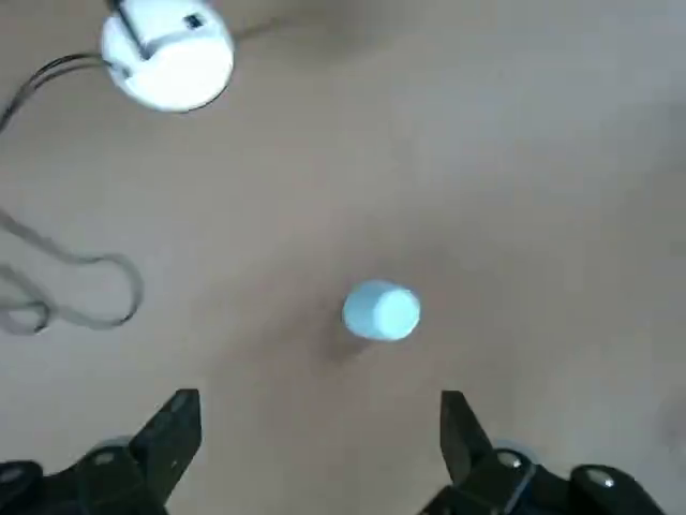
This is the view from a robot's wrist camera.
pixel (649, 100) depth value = 73.2 centimeters
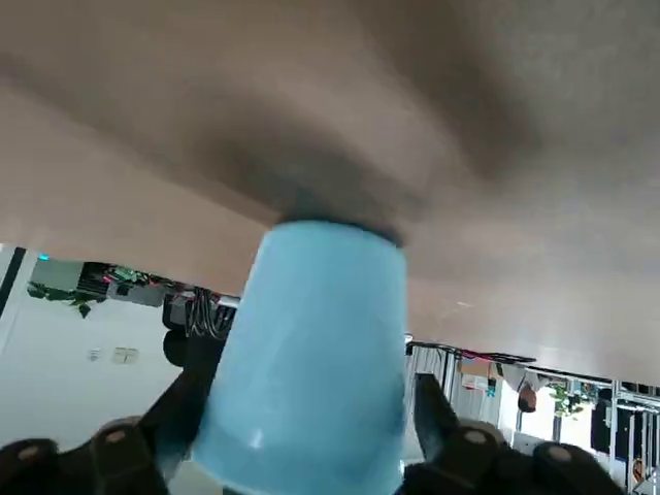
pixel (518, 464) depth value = 9.6 centimeters
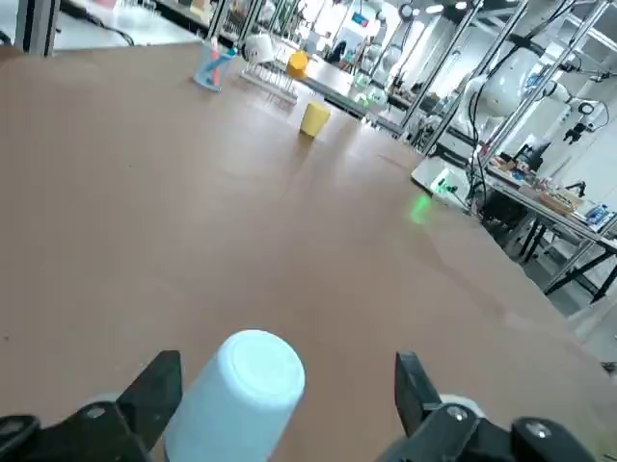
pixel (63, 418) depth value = 22.9 centimeters
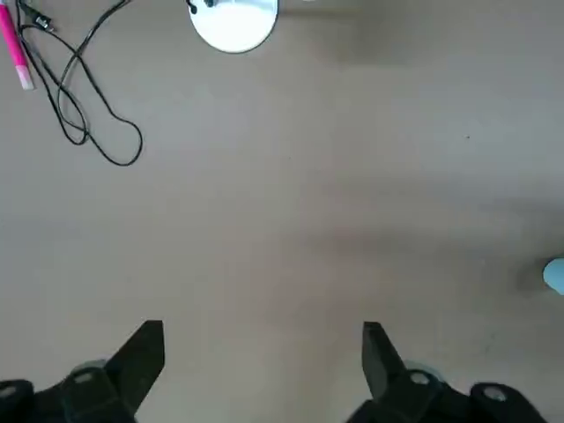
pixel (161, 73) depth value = 56.2 centimeters
